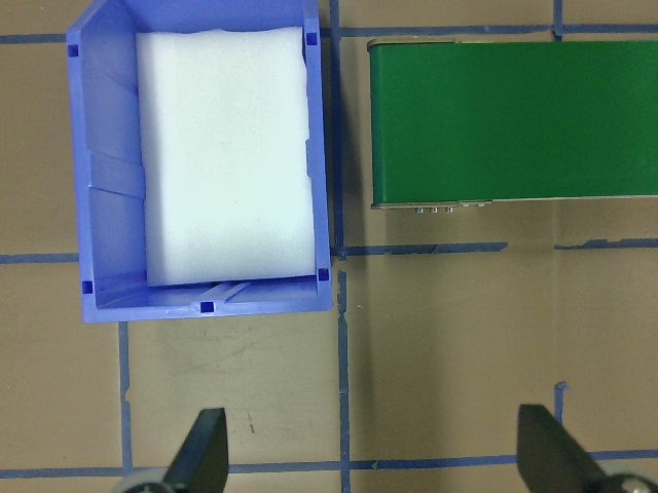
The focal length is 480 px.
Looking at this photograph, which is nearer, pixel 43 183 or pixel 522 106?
pixel 522 106

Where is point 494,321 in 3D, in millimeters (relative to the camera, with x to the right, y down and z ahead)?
(178, 83, 528)

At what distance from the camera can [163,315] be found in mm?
387

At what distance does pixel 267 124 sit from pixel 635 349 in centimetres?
47.2

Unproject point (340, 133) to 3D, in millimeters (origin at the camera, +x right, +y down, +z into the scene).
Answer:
(8, -125, 520)

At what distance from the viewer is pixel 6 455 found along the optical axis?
530 mm

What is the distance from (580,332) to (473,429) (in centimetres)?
16.1

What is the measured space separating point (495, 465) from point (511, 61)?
16.91 inches

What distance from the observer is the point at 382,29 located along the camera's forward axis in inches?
20.37

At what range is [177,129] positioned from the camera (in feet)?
1.591

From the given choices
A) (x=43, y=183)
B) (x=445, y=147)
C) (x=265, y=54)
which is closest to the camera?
(x=445, y=147)

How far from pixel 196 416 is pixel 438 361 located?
276 millimetres

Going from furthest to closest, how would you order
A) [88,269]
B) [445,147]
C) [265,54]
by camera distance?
1. [265,54]
2. [445,147]
3. [88,269]

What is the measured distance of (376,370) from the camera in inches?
20.81

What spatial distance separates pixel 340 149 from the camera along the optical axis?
52.1cm

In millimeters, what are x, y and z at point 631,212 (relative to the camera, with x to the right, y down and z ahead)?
(330, -39, 525)

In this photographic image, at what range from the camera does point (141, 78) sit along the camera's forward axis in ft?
1.584

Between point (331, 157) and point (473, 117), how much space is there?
0.506ft

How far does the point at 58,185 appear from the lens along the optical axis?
1.709 feet

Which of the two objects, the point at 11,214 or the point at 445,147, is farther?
the point at 11,214

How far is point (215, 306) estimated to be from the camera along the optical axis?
1.255 feet

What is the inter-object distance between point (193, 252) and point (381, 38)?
30.5 centimetres

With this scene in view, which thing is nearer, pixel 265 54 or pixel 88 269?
pixel 88 269
